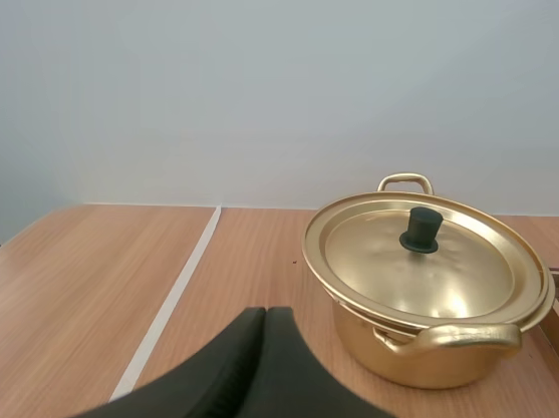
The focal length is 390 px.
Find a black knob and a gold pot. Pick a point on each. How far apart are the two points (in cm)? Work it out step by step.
Black knob: at (425, 221), depth: about 26.5 cm
Gold pot: at (436, 301), depth: about 23.7 cm
Difference in the image plane: about 5.0 cm
Depth difference = 26.5 - 23.7 = 2.8 cm
Straight-line distance = sqrt(difference in the image plane^2 + depth difference^2) = sqrt(5.0^2 + 2.8^2) = 5.7 cm
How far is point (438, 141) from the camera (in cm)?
44.4
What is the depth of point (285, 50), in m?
0.398
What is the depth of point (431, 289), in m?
0.245
